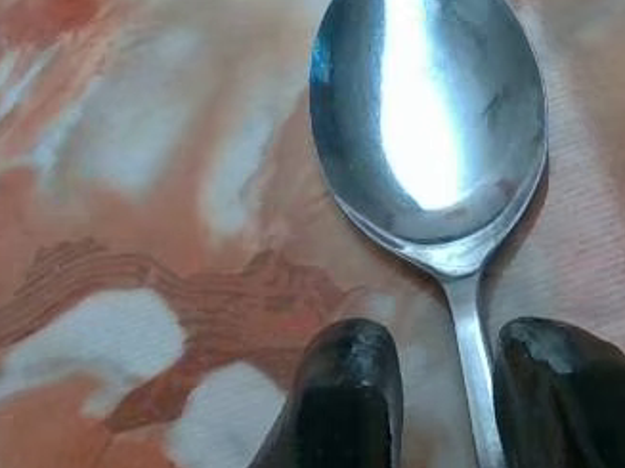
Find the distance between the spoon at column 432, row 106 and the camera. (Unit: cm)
13.5 centimetres
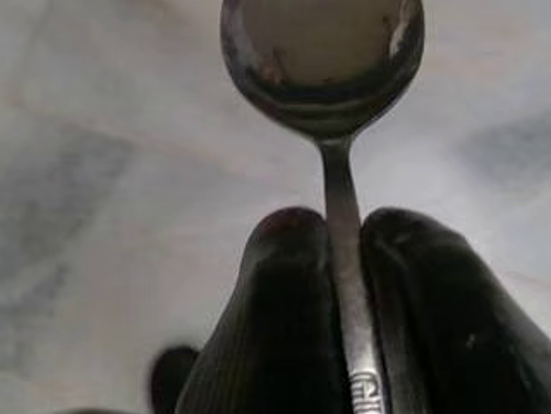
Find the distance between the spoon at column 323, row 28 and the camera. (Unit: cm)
11.4 centimetres
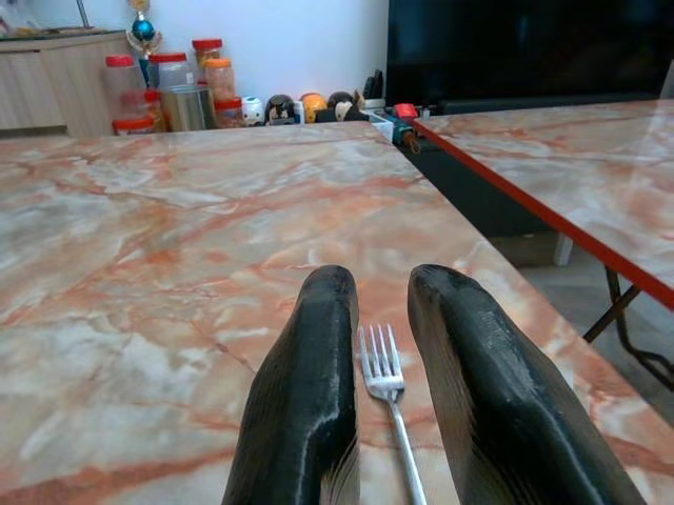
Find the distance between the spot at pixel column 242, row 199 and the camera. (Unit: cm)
54.5 centimetres
